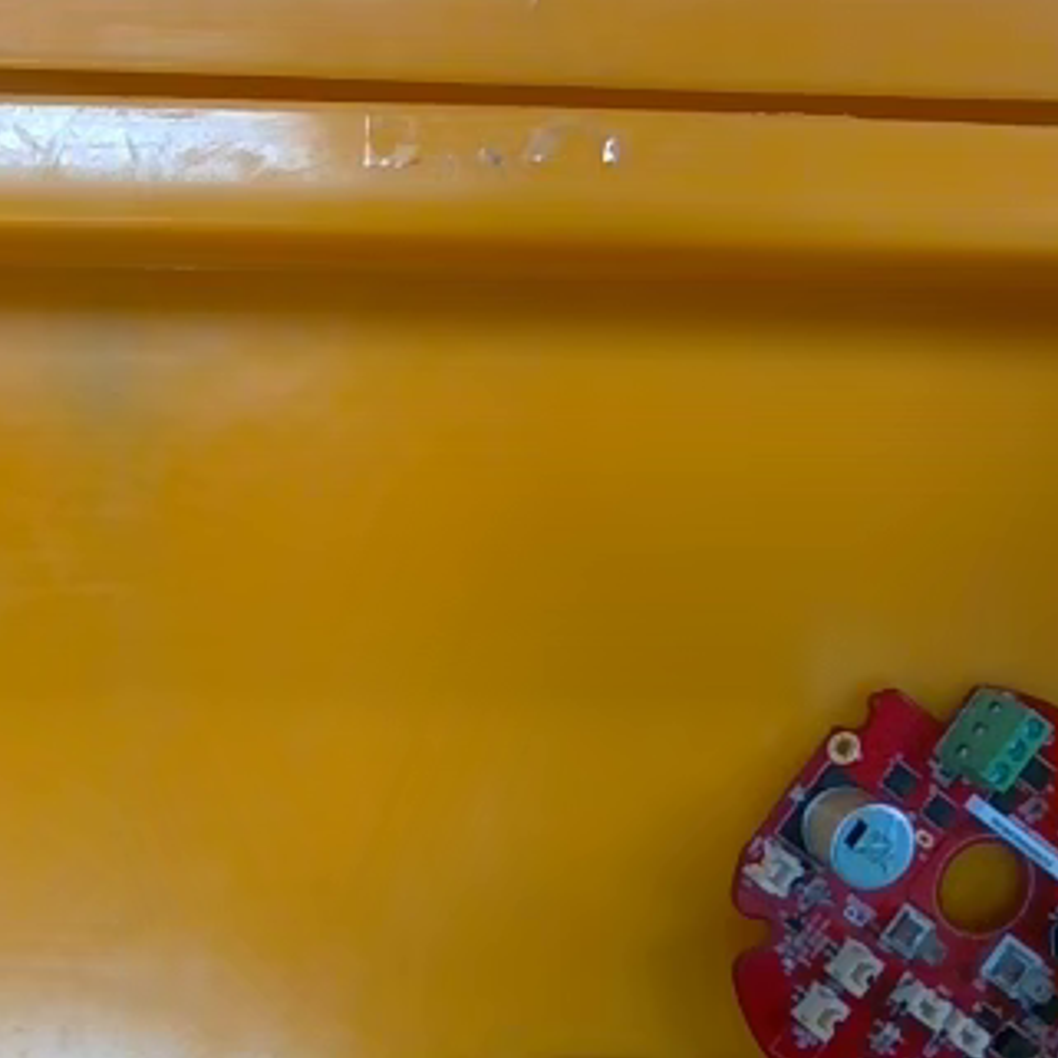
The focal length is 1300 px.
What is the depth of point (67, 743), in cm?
24.5
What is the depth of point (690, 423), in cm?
23.2
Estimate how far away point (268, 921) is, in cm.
25.8
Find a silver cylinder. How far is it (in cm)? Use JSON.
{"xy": [865, 845], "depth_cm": 23.0}
